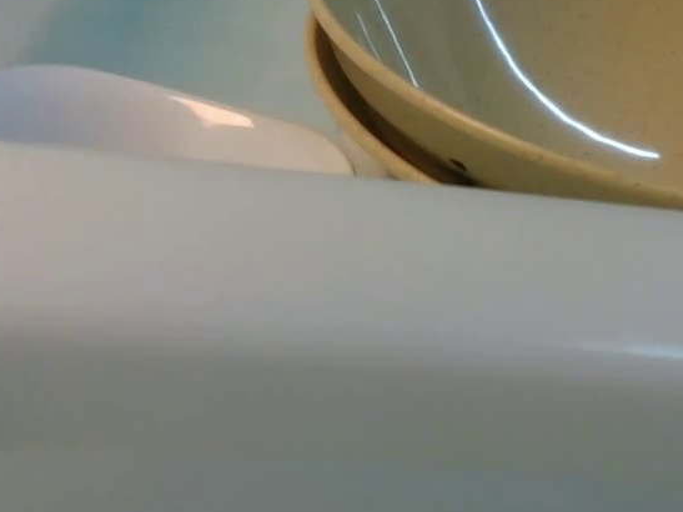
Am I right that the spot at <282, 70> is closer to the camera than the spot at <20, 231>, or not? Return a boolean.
False
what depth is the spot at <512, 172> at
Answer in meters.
0.243 m
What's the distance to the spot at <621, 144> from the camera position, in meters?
0.399 m
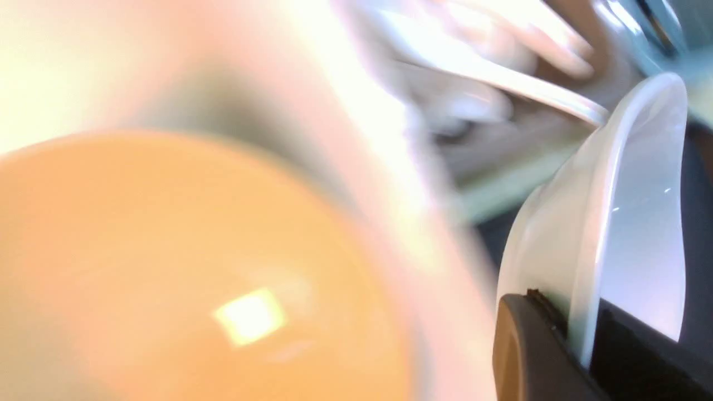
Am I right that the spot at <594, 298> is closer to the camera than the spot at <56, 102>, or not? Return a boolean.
True
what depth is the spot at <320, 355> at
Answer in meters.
0.278 m
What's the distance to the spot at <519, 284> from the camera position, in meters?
0.134 m
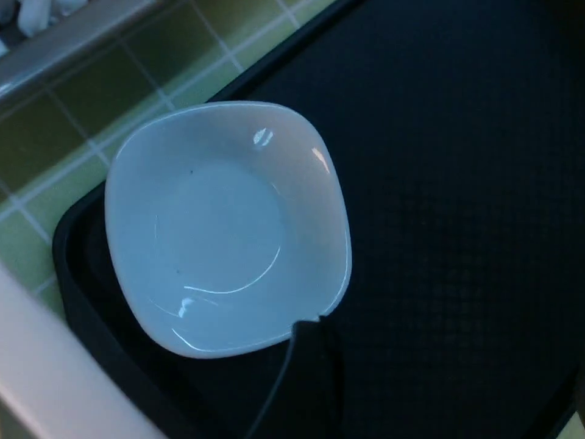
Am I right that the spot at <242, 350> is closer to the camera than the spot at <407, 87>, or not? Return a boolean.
True
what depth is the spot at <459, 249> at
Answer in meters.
0.362 m
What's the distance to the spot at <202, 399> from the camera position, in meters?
0.292 m
